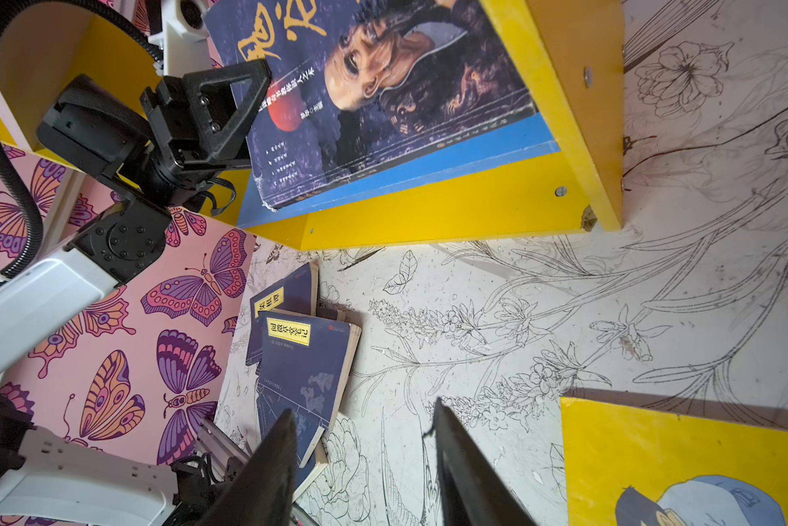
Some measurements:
Operator: Is the bright yellow cartoon-child paperback at <656, 468> in the direction the gripper goes when it moves left in the camera image?
Robot: no
Operator: Which way should a virtual pan shift the view, right or left, so that the bright yellow cartoon-child paperback at <656, 468> drifts toward the centre?
Robot: right
Operator: Which of the worn portrait book at <395, 77> or the bright yellow cartoon-child paperback at <656, 468> has the larger y coordinate if y increases upward in the image?
Robot: the worn portrait book
